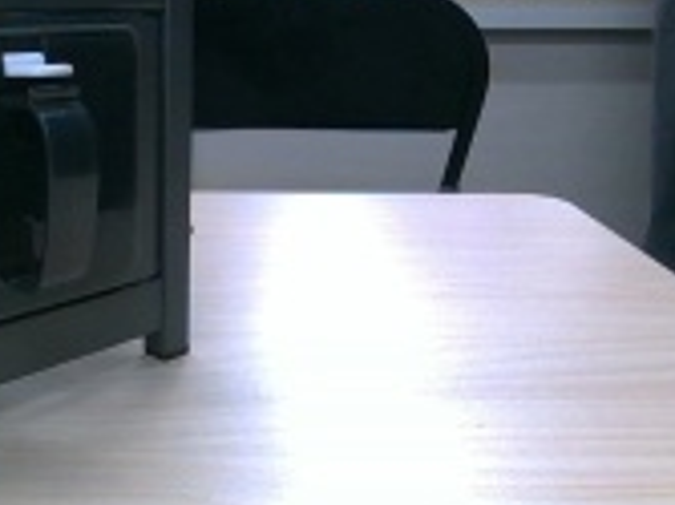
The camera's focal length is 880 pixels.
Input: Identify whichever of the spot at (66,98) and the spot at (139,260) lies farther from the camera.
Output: The spot at (139,260) is the farther one.
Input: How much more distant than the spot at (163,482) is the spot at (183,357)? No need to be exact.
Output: Depth difference is 6 cm.
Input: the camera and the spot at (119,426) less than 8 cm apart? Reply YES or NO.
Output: NO.
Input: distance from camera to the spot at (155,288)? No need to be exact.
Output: I'd say 20 cm.
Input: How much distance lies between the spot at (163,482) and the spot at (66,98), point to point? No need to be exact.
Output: Just about 7 cm.
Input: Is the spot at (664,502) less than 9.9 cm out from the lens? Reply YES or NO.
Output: NO.
